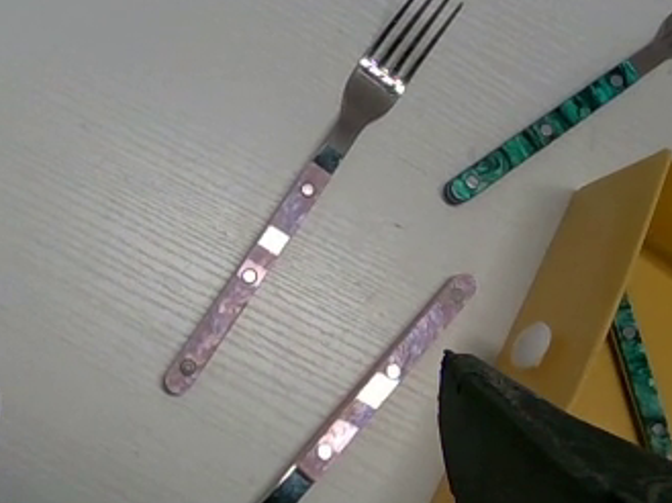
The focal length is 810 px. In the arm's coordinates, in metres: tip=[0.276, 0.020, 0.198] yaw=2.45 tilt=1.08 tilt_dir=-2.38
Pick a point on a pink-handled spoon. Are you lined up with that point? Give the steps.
Pink-handled spoon: at (319, 467)
Spot straight below the gripper: (131, 399)
Error right in the picture ~ 0.078 m
Error up in the picture ~ -0.027 m
Picture right, in the arm's axes = (cos(yaw), sin(yaw)) = (cos(2.45), sin(2.45)) = (-0.770, 0.638)
Picture up, in the arm's axes = (-sin(yaw), cos(yaw)) = (-0.638, -0.770)
Move = error right * picture right + error up * picture up = 0.078 * (-0.770, 0.638) + (-0.027) * (-0.638, -0.770) = (-0.043, 0.071) m
Goal = tip + move = (0.276, 0.020) + (-0.043, 0.071) = (0.233, 0.091) m
Distance to move = sqrt((-0.043)**2 + 0.071**2) = 0.083 m
Lined up (within 0.02 m)? 0.083 >= 0.02, so no
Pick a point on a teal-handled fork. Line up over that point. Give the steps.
Teal-handled fork: at (615, 84)
Spot straight below the gripper: (131, 399)
Error right in the picture ~ 0.224 m
Error up in the picture ~ 0.152 m
Picture right, in the arm's axes = (cos(yaw), sin(yaw)) = (cos(2.45), sin(2.45)) = (-0.770, 0.638)
Picture up, in the arm's axes = (-sin(yaw), cos(yaw)) = (-0.638, -0.770)
Move = error right * picture right + error up * picture up = 0.224 * (-0.770, 0.638) + 0.152 * (-0.638, -0.770) = (-0.269, 0.026) m
Goal = tip + move = (0.276, 0.020) + (-0.269, 0.026) = (0.007, 0.046) m
Distance to move = sqrt((-0.269)**2 + 0.026**2) = 0.270 m
Lined up before the move (within 0.02 m)? 0.270 >= 0.02, so no
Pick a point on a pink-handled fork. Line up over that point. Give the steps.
Pink-handled fork: at (309, 191)
Spot straight below the gripper: (131, 399)
Error right in the picture ~ 0.075 m
Error up in the picture ~ 0.092 m
Picture right, in the arm's axes = (cos(yaw), sin(yaw)) = (cos(2.45), sin(2.45)) = (-0.770, 0.638)
Picture up, in the arm's axes = (-sin(yaw), cos(yaw)) = (-0.638, -0.770)
Move = error right * picture right + error up * picture up = 0.075 * (-0.770, 0.638) + 0.092 * (-0.638, -0.770) = (-0.116, -0.023) m
Goal = tip + move = (0.276, 0.020) + (-0.116, -0.023) = (0.160, -0.003) m
Distance to move = sqrt((-0.116)**2 + (-0.023)**2) = 0.118 m
Lined up before the move (within 0.02 m)? 0.118 >= 0.02, so no
